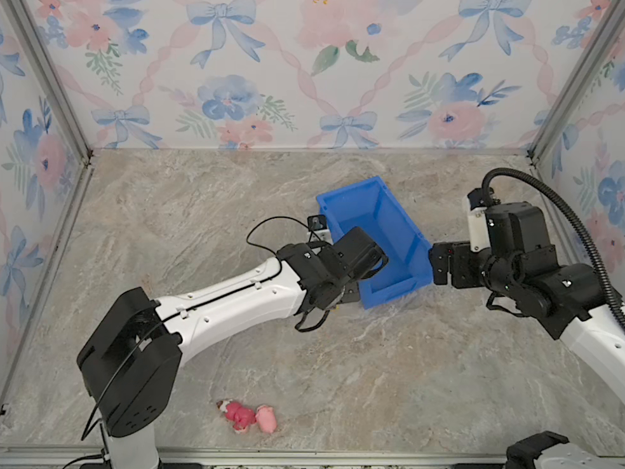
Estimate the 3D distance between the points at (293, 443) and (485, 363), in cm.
38.6
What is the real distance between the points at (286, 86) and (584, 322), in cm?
79.5
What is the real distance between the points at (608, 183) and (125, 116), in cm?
110.7
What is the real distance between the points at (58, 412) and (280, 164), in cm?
70.7
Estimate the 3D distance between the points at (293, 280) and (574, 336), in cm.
31.2
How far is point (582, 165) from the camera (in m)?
1.081
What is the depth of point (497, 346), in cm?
90.8
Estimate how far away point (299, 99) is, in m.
1.141
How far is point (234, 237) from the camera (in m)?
1.065
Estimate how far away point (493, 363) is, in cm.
88.9
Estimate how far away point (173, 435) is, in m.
0.809
